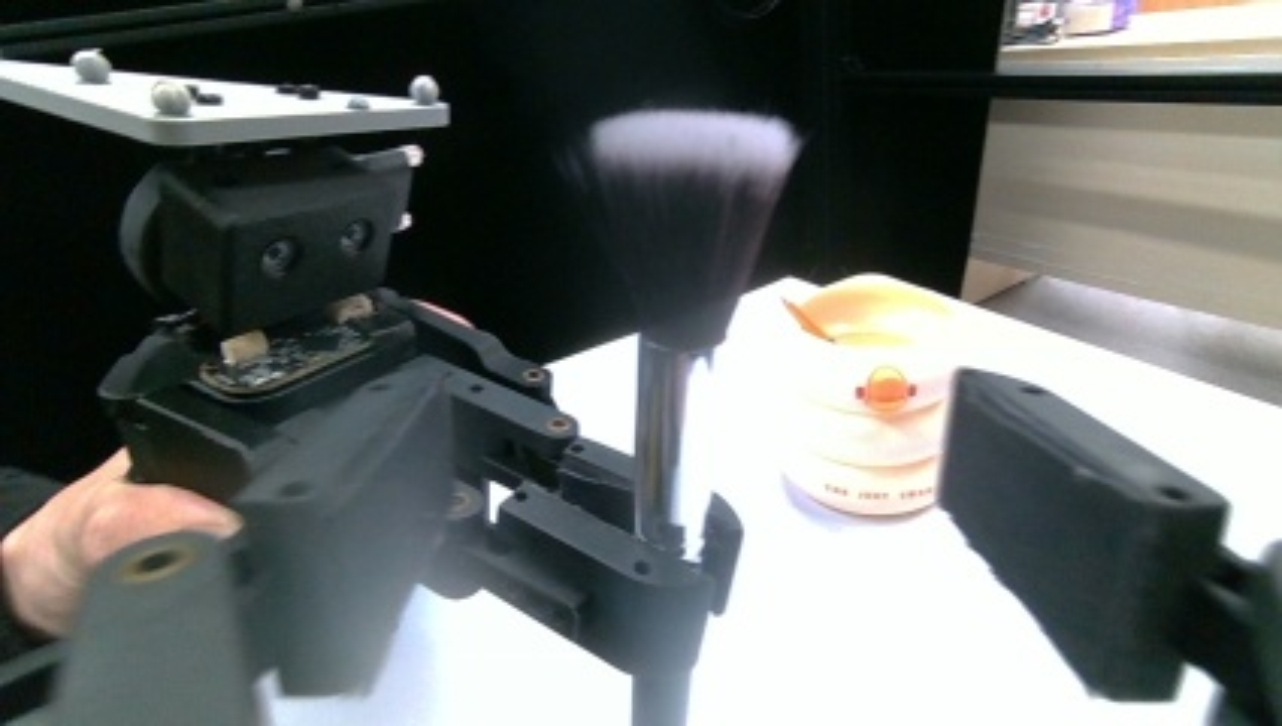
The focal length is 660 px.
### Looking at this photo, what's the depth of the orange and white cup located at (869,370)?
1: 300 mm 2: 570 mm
1

